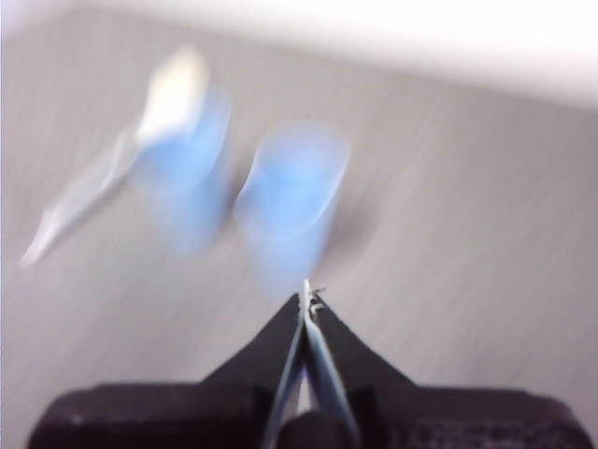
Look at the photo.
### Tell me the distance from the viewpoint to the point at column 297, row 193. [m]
I'd say 0.429 m.

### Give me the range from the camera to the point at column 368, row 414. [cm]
Somewhere near 6.2 cm.

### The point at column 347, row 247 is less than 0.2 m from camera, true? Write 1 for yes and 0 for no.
0

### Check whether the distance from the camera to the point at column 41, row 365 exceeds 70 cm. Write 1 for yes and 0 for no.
0

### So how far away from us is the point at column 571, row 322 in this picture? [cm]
Depth: 40.3 cm.

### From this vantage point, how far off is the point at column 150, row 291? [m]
That's 0.430 m.

